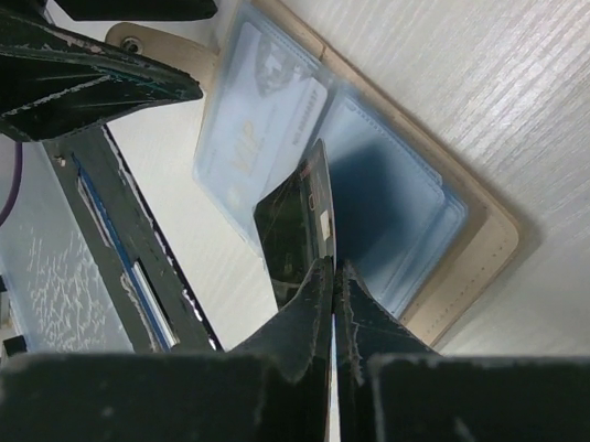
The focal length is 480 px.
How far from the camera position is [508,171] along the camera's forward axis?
0.436 feet

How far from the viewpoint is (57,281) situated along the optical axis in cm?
52.6

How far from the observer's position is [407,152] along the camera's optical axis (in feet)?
0.48

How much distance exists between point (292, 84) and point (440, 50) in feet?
0.20

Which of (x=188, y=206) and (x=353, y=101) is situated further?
(x=188, y=206)

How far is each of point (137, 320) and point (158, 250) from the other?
0.07m

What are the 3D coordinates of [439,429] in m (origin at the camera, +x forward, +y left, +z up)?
(0.030, -0.009, -0.013)

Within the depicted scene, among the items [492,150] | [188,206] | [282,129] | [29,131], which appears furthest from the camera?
[188,206]

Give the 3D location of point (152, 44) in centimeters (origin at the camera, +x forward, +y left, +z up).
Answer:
(22.8, 6.6, 8.3)

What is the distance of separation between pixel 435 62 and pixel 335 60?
0.04 meters

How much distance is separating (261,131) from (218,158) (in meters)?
0.04

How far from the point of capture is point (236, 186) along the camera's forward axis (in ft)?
0.75

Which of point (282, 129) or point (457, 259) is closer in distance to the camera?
point (457, 259)

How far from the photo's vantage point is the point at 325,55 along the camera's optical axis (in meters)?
0.18

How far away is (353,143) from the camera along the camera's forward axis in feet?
0.54

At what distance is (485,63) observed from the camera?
132 mm

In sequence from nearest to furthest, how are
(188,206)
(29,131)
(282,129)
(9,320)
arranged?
(282,129) < (29,131) < (188,206) < (9,320)

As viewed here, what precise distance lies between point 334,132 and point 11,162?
1.799 feet

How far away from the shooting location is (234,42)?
206 millimetres

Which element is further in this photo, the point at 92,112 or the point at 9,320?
the point at 9,320

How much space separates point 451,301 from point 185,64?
0.17 metres

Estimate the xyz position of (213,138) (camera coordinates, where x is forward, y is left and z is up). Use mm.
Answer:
(233, 38, 40)

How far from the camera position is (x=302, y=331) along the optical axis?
89 mm
